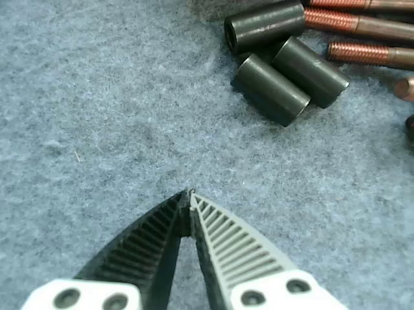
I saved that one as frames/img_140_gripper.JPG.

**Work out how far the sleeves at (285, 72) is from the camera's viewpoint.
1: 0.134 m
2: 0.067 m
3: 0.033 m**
1

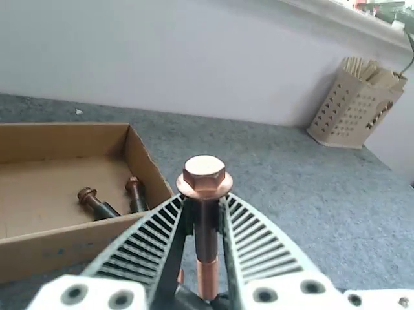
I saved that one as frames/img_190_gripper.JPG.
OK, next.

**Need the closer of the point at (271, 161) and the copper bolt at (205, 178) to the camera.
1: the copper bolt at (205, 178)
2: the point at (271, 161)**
1

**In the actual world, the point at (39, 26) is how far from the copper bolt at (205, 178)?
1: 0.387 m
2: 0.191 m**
1

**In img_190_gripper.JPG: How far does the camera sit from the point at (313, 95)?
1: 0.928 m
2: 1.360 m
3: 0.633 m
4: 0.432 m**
3

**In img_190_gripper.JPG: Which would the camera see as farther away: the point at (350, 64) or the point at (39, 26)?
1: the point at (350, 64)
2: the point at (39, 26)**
1

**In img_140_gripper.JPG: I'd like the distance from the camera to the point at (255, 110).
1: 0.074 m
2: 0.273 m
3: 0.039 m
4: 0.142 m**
4

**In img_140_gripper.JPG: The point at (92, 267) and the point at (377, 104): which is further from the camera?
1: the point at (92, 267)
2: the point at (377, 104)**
2

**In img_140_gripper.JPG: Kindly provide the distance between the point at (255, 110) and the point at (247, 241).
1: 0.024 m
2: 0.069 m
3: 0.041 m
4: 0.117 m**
2

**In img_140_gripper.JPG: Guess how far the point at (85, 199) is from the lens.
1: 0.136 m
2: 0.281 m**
1

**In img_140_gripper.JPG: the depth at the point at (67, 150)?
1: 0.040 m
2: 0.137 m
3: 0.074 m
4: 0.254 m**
2

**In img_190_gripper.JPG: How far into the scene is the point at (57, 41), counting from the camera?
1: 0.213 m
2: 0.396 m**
2

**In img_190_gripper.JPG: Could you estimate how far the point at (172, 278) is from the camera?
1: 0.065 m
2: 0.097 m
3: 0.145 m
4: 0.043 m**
2

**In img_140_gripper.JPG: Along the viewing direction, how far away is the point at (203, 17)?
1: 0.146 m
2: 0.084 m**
1

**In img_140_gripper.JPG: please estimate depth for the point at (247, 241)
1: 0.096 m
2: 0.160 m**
1

